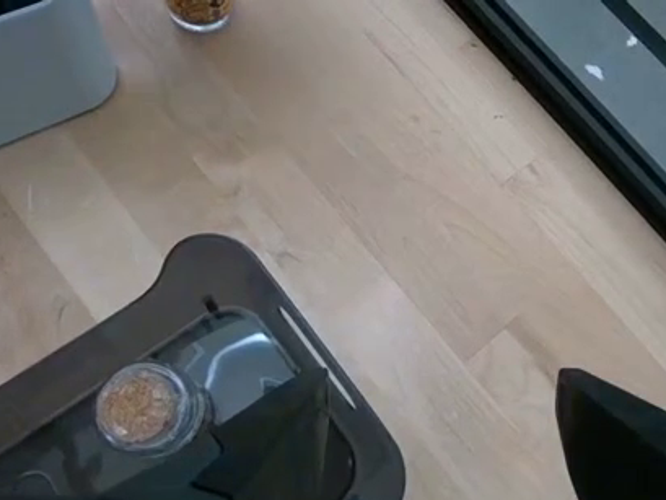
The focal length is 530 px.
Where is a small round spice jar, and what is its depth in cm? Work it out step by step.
Position in the image: (152, 406)
Edges: (122, 450), (174, 372)
Size in pixels = sqrt((174 - 122)^2 + (450 - 372)^2) = 94 px
Real size: about 3.6 cm
Depth = focal length * real size / size in pixels = 530 * 3.6 / 94 = 20.3 cm
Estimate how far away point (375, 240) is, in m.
0.311
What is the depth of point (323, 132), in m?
0.325
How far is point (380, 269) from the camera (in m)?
0.307
